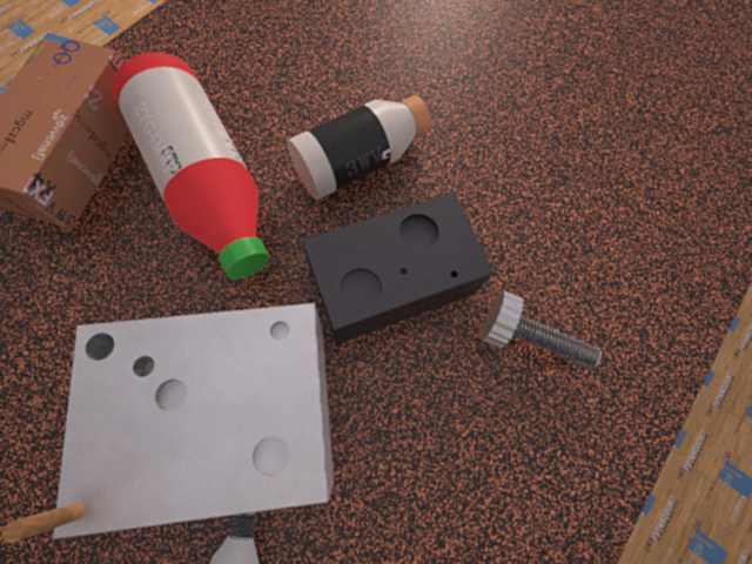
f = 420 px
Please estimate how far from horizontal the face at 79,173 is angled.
90 degrees.

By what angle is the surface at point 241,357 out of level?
0 degrees.

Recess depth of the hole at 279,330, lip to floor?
0.2 inches.

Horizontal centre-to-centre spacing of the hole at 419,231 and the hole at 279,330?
4.3 inches.

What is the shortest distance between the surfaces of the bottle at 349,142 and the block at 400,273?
1.7 inches.

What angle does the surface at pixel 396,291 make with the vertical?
90 degrees.

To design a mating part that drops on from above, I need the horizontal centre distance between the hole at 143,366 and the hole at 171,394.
0.8 inches.

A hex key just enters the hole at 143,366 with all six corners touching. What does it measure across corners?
0.4 inches.

